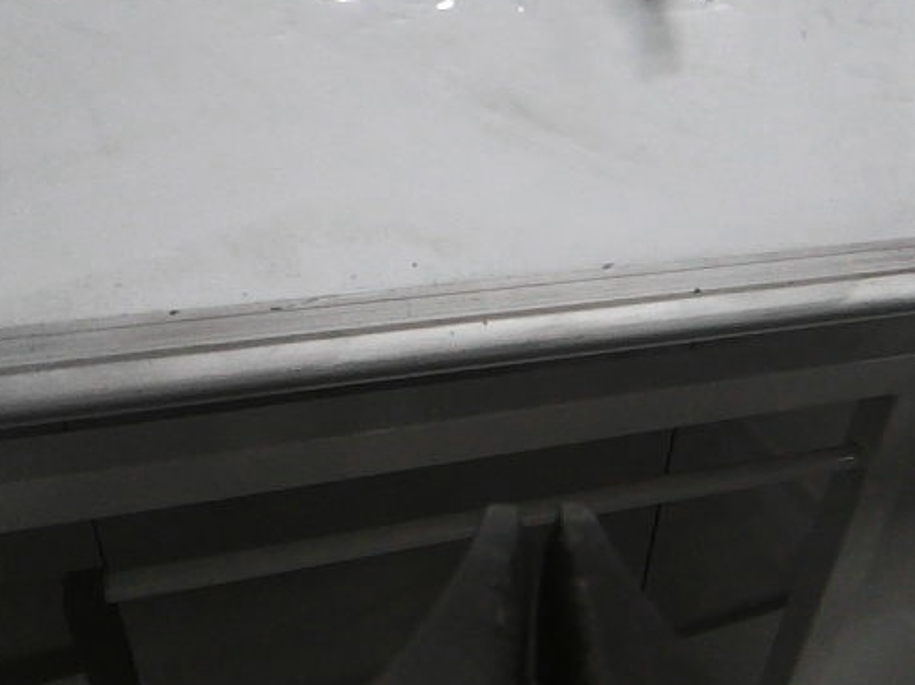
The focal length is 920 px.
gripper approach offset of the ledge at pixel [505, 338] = 11 centimeters
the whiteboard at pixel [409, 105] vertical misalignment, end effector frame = up 4 centimeters
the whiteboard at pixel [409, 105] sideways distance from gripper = left 3 centimeters
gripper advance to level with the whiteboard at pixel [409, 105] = 14 centimeters
